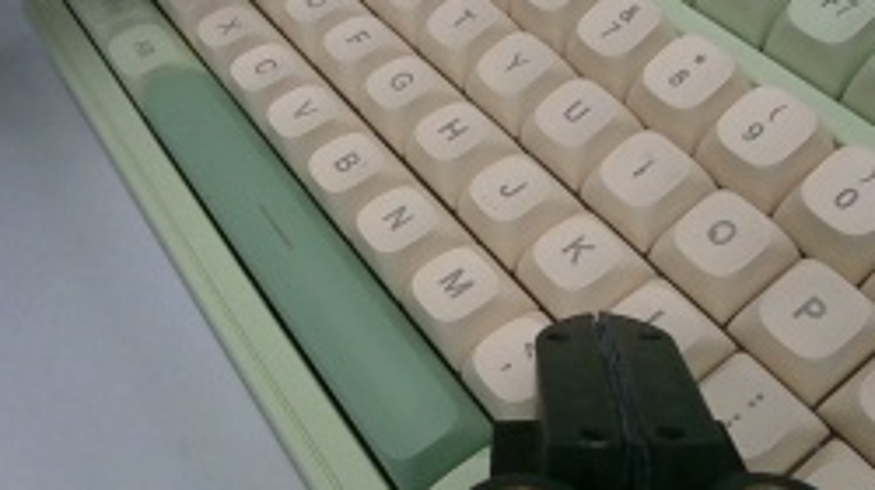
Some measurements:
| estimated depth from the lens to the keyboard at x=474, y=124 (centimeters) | 14.5 |
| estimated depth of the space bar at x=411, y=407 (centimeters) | 12.1 |
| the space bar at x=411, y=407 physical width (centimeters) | 1.7 |
